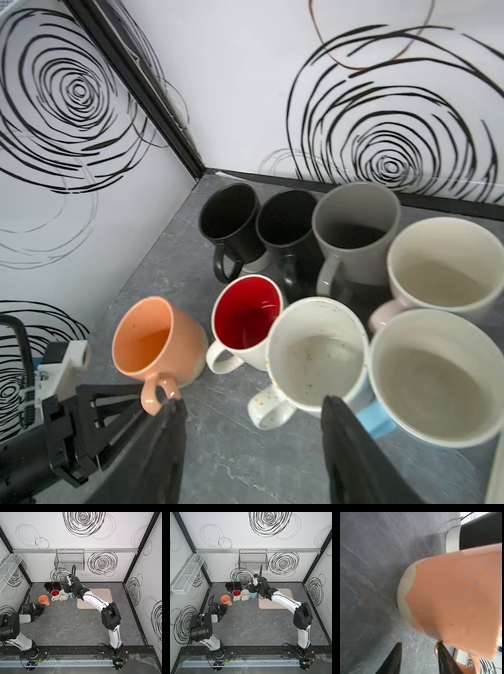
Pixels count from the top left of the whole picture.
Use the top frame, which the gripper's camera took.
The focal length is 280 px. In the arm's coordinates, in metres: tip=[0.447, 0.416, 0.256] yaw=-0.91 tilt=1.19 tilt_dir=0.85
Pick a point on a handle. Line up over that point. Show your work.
Handle: at (150, 397)
Spot straight below the gripper: (356, 463)
Error right in the picture ≈ -0.190 m
Error up in the picture ≈ 0.058 m
Picture right, in the arm's axes = (cos(yaw), sin(yaw)) = (cos(-0.91), sin(-0.91)) = (0.614, -0.790)
Picture up, in the arm's axes = (-sin(yaw), cos(yaw)) = (0.790, 0.614)
Move = error right · picture right + error up · picture up = -0.190 · (0.614, -0.790) + 0.058 · (0.790, 0.614) = (-0.071, 0.186) m
New position = tip + move = (0.447, 0.416) + (-0.071, 0.186) = (0.376, 0.602) m
Distance to move = √((-0.071)² + 0.186²) = 0.199 m
Lined up before moving (within 0.02 m)? 0.199 ≥ 0.02, so no
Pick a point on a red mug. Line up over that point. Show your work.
Red mug: at (242, 314)
Spot straight below the gripper: (356, 463)
Error right in the picture ≈ -0.099 m
Error up in the picture ≈ 0.145 m
Picture right, in the arm's axes = (cos(yaw), sin(yaw)) = (cos(-0.91), sin(-0.91)) = (0.614, -0.790)
Picture up, in the arm's axes = (-sin(yaw), cos(yaw)) = (0.790, 0.614)
Move = error right · picture right + error up · picture up = -0.099 · (0.614, -0.790) + 0.145 · (0.790, 0.614) = (0.054, 0.167) m
New position = tip + move = (0.447, 0.416) + (0.054, 0.167) = (0.501, 0.583) m
Distance to move = √(0.054² + 0.167²) = 0.176 m
Lined up before moving (within 0.02 m)? 0.176 ≥ 0.02, so no
